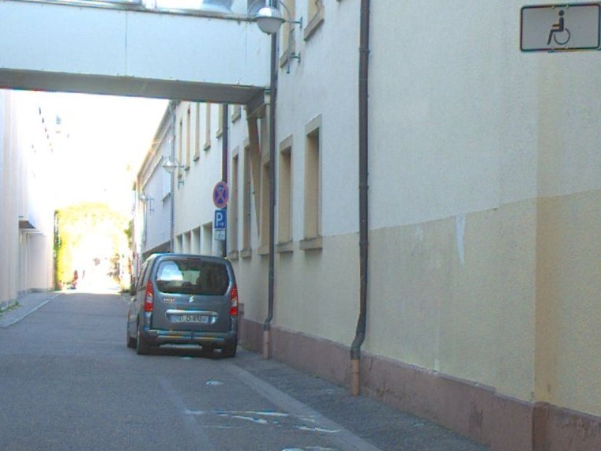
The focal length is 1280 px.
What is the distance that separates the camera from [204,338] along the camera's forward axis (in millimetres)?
22776

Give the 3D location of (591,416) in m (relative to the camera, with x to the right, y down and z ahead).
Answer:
(1.77, 1.11, 7.63)

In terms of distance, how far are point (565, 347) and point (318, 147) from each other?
35.5 ft

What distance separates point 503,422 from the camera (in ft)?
29.6

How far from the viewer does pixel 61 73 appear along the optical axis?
70.5 ft

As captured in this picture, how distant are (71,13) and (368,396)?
10269 mm

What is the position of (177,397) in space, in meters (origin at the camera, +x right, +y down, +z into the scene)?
(-1.34, 1.79, 13.97)

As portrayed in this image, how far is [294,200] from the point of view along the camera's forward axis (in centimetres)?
2005

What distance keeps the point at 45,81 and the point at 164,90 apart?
2.05 m

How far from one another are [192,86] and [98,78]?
1609mm

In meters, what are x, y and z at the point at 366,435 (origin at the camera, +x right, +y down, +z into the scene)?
(0.57, 1.73, 10.94)

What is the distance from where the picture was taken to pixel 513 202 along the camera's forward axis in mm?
8993

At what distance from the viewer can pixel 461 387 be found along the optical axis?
34.4 feet

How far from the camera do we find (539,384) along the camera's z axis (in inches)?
329

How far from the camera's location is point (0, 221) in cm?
4229

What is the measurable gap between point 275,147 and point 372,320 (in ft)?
27.0

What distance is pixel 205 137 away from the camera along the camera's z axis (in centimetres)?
3682
